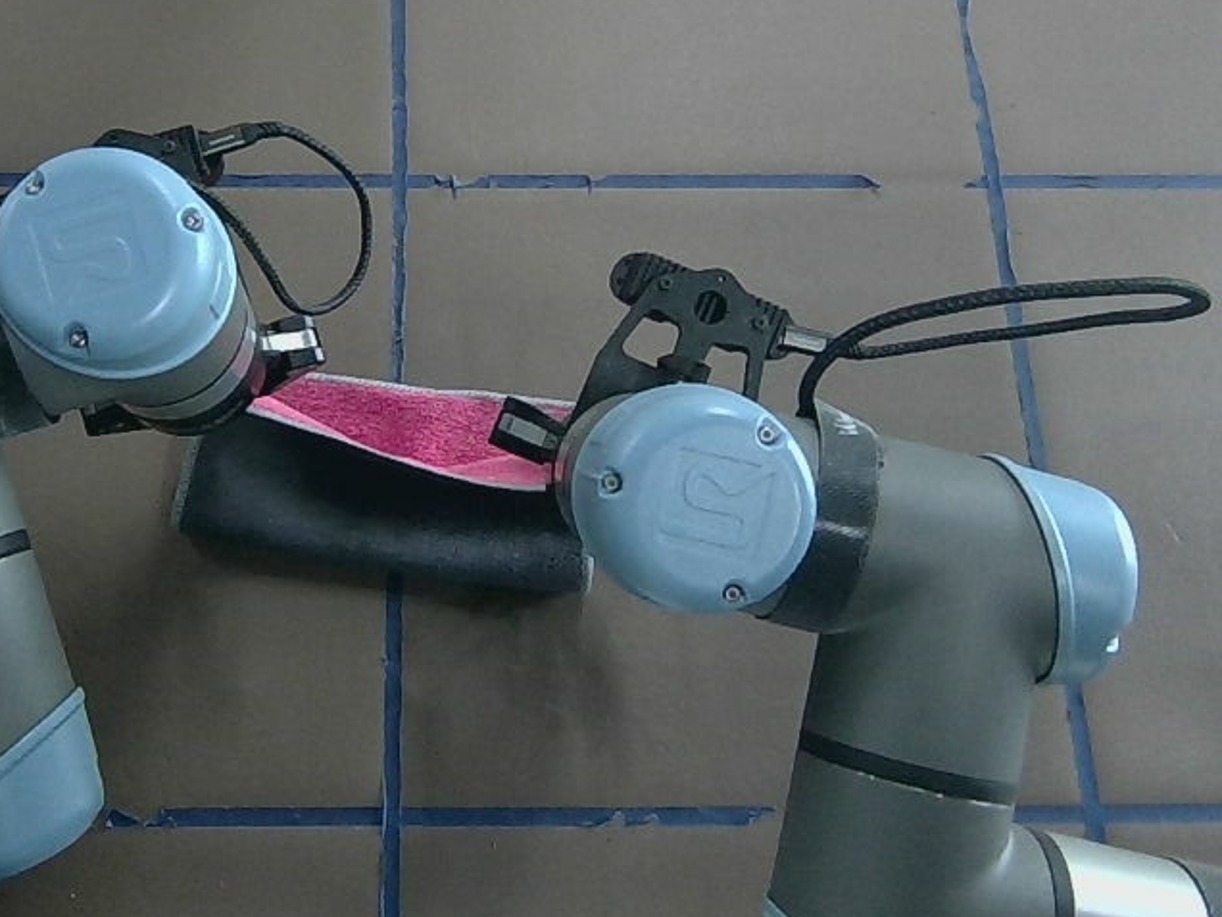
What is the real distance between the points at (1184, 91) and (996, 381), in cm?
27.1
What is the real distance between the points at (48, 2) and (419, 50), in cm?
26.3
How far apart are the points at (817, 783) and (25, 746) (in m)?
0.274
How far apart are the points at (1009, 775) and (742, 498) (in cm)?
13.7
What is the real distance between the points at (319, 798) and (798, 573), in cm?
39.4
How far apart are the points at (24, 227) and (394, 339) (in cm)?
43.3
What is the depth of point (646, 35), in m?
0.937
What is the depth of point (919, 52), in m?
0.935
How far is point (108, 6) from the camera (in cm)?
94.3
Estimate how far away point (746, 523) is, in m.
0.443
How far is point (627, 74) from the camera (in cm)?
93.1
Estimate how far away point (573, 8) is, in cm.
94.4
